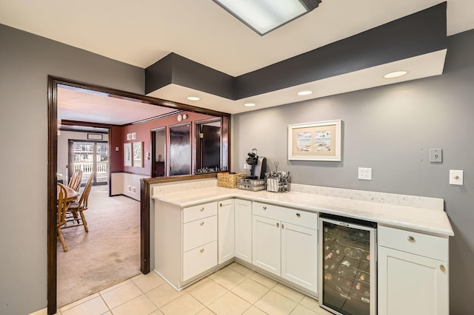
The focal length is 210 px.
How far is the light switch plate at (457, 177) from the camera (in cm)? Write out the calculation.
Edges: (456, 169), (456, 185)
True span ~ 12.7 cm
Apparent span = 185 - 169 = 16 px
Distance from the camera = focal length * true span / apparent span = 210 * 12.7 / 16 = 166.7 cm
